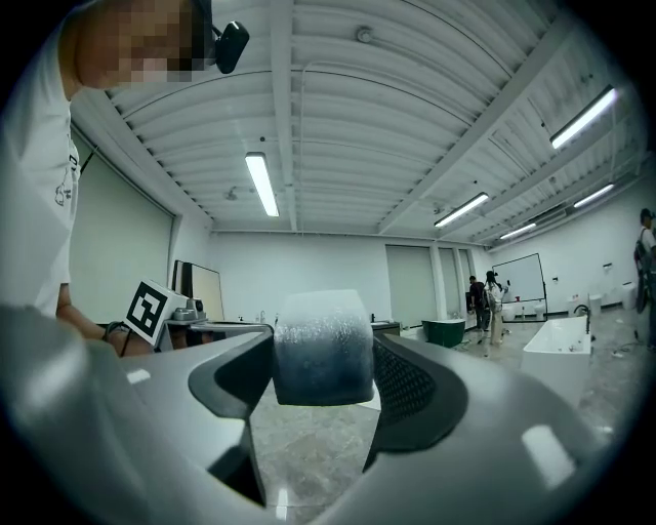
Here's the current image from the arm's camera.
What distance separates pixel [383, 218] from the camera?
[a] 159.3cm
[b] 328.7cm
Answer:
[b]
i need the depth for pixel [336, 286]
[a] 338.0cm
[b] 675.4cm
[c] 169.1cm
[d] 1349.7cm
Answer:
[a]
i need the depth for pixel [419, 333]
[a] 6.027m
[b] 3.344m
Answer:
[b]
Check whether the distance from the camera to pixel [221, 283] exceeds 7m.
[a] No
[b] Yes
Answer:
[a]
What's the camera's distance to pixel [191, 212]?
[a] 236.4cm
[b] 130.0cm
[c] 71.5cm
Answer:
[a]
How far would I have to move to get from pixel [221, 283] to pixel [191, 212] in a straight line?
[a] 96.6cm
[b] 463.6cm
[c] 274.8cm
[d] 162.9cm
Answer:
[d]
